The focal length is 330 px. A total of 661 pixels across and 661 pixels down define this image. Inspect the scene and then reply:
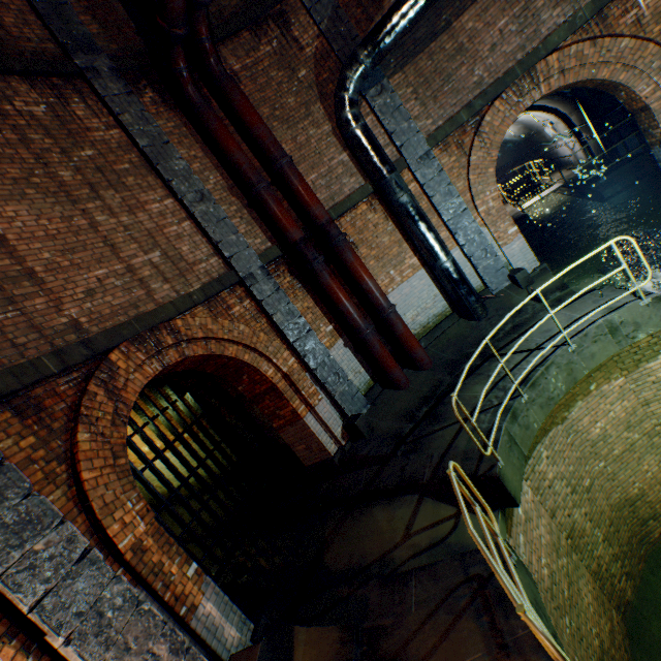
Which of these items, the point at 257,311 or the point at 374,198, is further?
the point at 374,198

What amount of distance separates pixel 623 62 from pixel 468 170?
3.43 meters

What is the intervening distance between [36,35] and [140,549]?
29.9 ft

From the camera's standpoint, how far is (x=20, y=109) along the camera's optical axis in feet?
18.5

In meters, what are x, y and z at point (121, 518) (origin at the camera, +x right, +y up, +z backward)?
(-2.40, -2.16, -3.79)

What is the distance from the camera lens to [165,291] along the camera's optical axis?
241 inches

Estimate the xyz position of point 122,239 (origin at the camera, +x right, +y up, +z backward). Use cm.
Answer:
(-376, 165, -596)

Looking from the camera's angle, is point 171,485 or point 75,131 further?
point 171,485

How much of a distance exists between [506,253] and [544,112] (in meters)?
9.25

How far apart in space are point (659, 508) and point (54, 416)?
11007 mm

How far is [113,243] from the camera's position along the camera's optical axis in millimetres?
5816

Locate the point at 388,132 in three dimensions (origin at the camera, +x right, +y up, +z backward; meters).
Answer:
(1.51, 5.12, -8.55)

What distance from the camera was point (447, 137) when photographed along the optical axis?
28.3 ft

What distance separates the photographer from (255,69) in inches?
323

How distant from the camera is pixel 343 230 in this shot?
343 inches

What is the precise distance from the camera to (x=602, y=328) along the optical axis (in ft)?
20.0

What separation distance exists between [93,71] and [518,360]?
10229 mm

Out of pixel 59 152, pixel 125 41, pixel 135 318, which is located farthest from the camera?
pixel 125 41

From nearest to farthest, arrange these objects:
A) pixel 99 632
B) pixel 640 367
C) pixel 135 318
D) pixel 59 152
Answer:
1. pixel 99 632
2. pixel 135 318
3. pixel 59 152
4. pixel 640 367

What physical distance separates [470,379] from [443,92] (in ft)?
23.6

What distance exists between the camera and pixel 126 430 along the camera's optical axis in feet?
15.0

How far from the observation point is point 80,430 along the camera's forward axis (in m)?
3.95

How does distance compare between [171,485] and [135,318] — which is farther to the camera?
[171,485]
